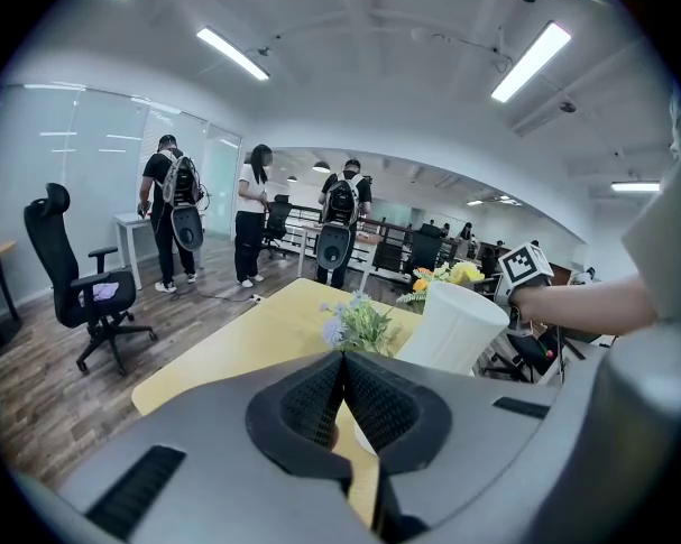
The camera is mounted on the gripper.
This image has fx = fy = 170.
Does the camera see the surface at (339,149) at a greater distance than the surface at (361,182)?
yes
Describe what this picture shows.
A wide-angle view over a gripper shows a pale yellow table with flowers and a white vase in an office, where several people stand in the background and an arm reaches in from the right.
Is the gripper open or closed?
The gripper's jaws look closed, with their tips meeting.
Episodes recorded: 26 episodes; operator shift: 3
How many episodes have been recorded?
26 episodes have been recorded.
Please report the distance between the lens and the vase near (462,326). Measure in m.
Maybe 0.12 meters.
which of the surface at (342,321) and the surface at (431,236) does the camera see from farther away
The surface at (431,236), I'd say.
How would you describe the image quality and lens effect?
Brightly lit, with strong fisheye distortion and dark corners.
